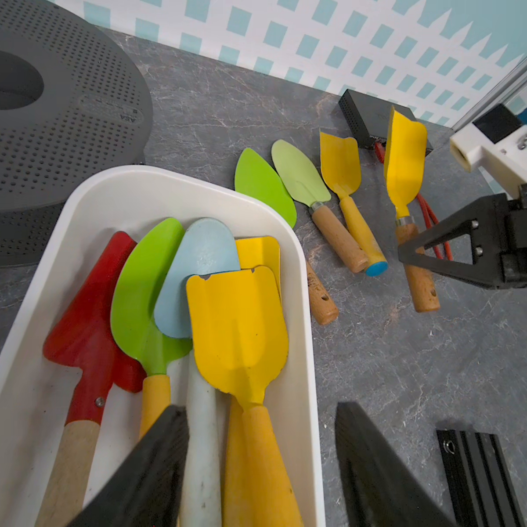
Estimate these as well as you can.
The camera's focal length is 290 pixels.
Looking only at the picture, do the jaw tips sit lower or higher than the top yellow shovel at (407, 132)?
Lower.
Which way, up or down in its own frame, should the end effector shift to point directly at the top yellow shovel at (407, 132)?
Up.
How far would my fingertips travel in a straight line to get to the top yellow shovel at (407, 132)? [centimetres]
Approximately 32.1 centimetres.
